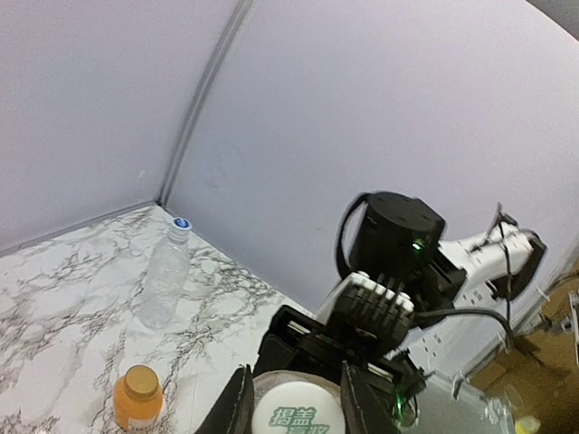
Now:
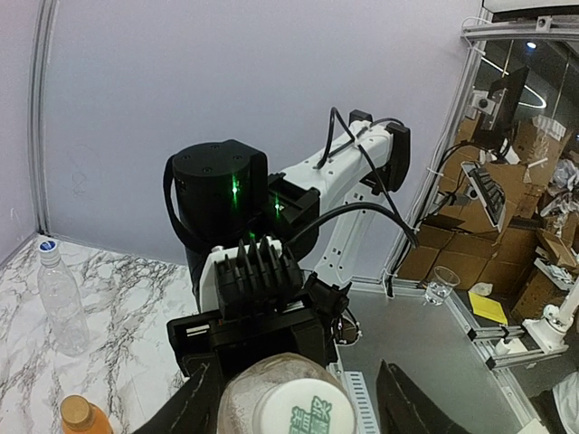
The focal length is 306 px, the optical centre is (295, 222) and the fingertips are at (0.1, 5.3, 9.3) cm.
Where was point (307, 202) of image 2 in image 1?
[456, 279]
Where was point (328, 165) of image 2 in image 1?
[478, 253]
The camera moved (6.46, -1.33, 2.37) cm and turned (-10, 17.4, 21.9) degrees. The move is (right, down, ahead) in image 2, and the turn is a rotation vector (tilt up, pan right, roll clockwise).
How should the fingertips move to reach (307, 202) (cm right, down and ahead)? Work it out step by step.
Same point in image 1: (456, 279)
Lens distortion: too large to triangulate
Estimated depth: about 28.9 cm
Right of the camera = (x - centre x) * depth / focal length = (307 - 295) * 28.9 / 306 = 1.1 cm
Down from the camera = (y - centre y) * depth / focal length = (202 - 222) * 28.9 / 306 = -1.9 cm
From the fingertips = (right, down, depth) - fingertips = (1.1, -1.9, 28.9) - (0.1, 5.3, 9.3) = (1.0, -7.2, 19.6) cm
If I closed now, would that point be between the fingertips? no
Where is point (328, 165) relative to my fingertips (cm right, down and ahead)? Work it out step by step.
Same point in image 1: (478, 253)
Lens distortion: too large to triangulate
Estimated depth: about 33.3 cm
Right of the camera: about 3.7 cm
Down from the camera: about -6.4 cm
From the fingertips = (right, down, depth) - fingertips = (3.7, -6.4, 33.3) - (0.1, 5.3, 9.3) = (3.6, -11.7, 24.0) cm
If I closed now, would that point be between the fingertips? no
